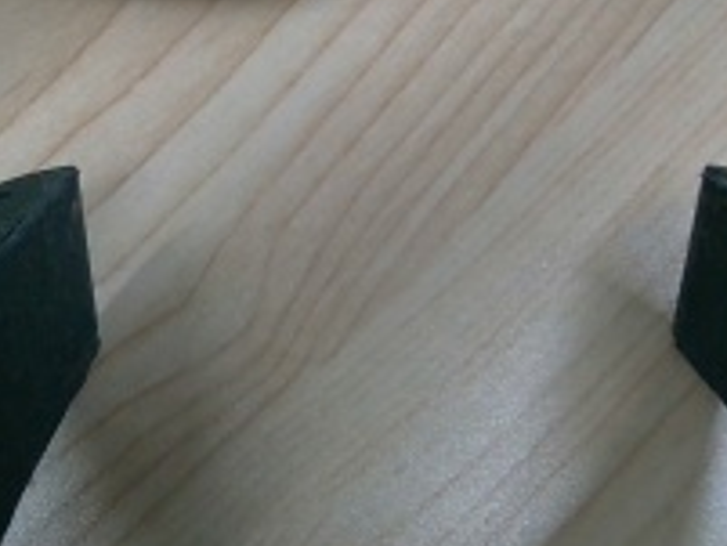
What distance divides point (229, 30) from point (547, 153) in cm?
5.2

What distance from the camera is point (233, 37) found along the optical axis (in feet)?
0.394

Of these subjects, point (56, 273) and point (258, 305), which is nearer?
point (56, 273)

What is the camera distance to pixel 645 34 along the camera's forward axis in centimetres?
12.4

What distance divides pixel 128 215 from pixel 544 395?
0.061 m

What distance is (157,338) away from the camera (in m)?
0.102

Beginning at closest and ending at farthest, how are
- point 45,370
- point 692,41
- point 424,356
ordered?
point 45,370
point 424,356
point 692,41

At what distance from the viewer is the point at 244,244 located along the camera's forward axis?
0.107 m

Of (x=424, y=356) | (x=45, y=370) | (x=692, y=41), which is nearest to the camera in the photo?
(x=45, y=370)

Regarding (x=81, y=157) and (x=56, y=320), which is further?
(x=81, y=157)

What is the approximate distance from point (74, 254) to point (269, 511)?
1.49 inches

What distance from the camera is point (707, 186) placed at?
8.3 cm

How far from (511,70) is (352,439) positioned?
6.1cm

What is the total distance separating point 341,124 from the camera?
0.378 ft

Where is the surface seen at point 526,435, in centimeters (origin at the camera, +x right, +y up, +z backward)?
(2.0, -2.0, -9.9)

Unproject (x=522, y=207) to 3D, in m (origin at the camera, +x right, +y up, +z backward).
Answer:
(0.022, 0.009, -0.111)

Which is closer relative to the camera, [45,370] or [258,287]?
[45,370]

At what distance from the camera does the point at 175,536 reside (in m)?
0.093

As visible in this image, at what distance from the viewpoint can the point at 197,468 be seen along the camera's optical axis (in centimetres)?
9.6

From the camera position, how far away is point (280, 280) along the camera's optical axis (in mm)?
106

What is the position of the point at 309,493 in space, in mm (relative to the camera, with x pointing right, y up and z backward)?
(-7, -26, -96)
